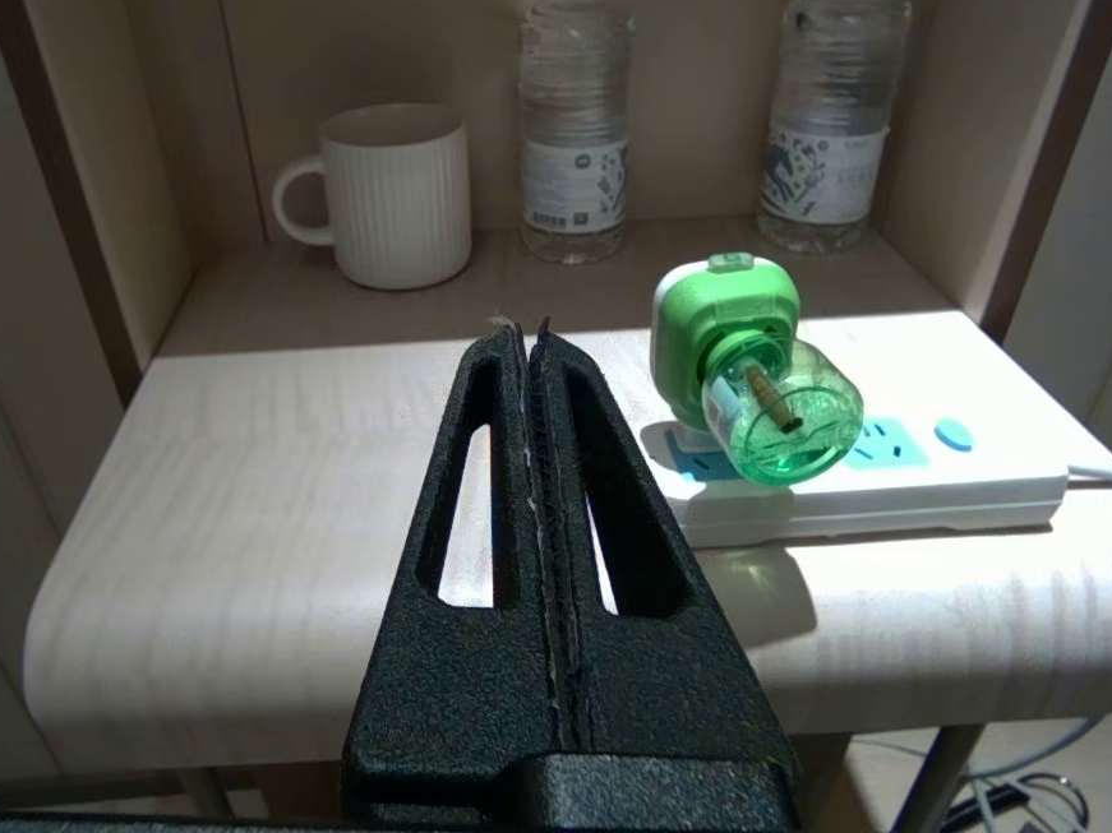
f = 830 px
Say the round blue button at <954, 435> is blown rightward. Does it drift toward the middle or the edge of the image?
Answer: The edge.
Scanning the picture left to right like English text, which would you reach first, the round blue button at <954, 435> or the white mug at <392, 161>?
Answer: The white mug.
